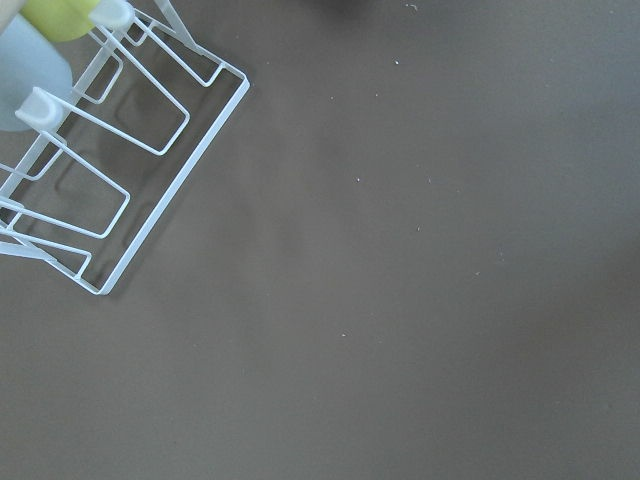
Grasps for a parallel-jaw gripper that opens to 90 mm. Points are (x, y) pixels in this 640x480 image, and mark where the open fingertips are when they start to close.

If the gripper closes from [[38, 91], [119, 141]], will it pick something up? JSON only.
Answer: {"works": true}

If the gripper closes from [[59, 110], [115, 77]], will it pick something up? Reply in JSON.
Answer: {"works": false, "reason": "finger_hits_object"}

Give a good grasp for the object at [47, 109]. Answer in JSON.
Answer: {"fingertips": [[11, 125], [121, 105]]}

